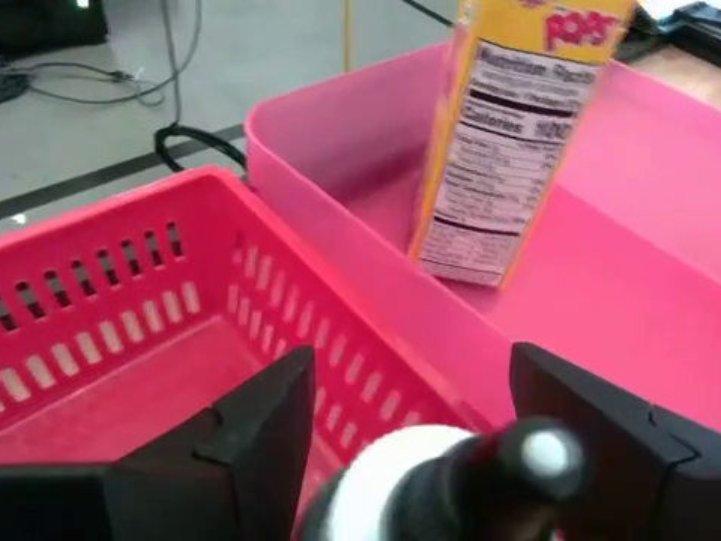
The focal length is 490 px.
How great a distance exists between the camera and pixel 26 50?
1.784m

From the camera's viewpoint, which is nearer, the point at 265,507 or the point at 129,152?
the point at 265,507

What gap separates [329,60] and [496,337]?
7.134ft

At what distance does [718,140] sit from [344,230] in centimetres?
20.0

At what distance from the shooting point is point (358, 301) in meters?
0.125

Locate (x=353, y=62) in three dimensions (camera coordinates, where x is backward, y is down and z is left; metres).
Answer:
(-2.144, -0.915, 0.029)

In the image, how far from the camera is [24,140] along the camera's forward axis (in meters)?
1.472

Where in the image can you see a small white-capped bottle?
(424,466)

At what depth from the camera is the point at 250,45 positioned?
6.785ft

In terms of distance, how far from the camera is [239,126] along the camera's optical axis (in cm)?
167.0

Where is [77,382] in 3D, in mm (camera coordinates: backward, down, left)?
(-153, 35, 90)

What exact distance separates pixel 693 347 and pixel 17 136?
70.85 inches

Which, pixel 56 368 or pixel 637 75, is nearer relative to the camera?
pixel 56 368

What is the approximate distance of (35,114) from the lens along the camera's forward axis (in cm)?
156.0

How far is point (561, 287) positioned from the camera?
0.733ft

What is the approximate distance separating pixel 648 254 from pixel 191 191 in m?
0.225

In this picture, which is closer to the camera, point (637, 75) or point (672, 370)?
point (672, 370)

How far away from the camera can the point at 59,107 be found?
5.254 ft
